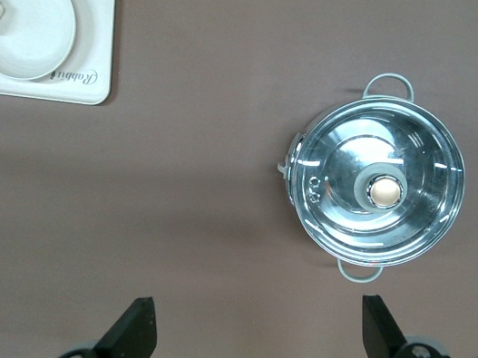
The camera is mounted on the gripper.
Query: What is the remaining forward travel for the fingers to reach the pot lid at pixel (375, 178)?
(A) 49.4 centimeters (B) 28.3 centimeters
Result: B
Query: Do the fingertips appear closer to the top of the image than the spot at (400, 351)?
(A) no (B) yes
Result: B
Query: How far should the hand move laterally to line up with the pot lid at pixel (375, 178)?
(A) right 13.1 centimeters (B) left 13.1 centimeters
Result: A
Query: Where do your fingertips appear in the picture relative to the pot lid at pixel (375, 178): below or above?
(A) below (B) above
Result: A
